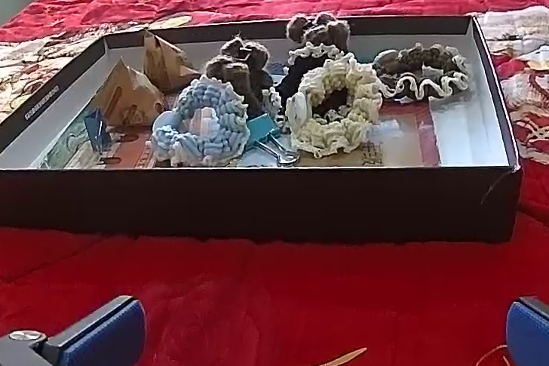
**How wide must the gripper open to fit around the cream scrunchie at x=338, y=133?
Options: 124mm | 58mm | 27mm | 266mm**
58mm

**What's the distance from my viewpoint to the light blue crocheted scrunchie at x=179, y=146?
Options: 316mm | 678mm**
316mm

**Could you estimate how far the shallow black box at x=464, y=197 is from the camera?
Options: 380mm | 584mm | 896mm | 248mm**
248mm

